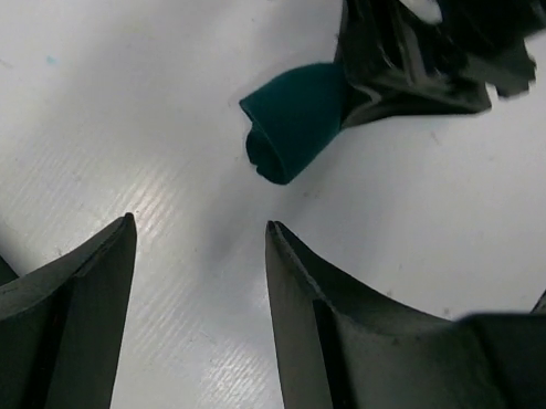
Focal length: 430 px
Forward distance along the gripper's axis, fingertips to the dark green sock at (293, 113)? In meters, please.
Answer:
Roughly 0.096 m ahead of the tips.
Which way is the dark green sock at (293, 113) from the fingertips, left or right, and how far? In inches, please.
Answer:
About 1.8 in to the right, I think.
